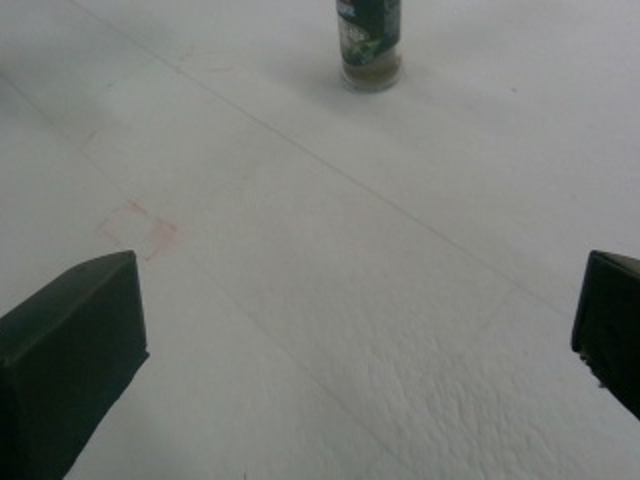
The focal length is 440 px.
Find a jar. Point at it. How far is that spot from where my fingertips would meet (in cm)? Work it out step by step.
Where the fingertips would meet: pixel (351, 265), depth ≈ 11.2 cm
Jar: pixel (371, 41), depth ≈ 25.0 cm
Forward = object depth - fingertip depth = 25.0 - 11.2 = 13.8 cm
Right of the fingertips ≈ 2.2 cm
Down from the fingertips ≈ -12.1 cm
Straight-line distance = sqrt(forward^2 + right^2 + down^2) = sqrt(13.8^2 + 2.2^2 + (-12.1)^2) = 18.5 cm
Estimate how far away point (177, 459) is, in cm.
17.6
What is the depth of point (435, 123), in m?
0.260
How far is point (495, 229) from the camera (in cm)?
21.5
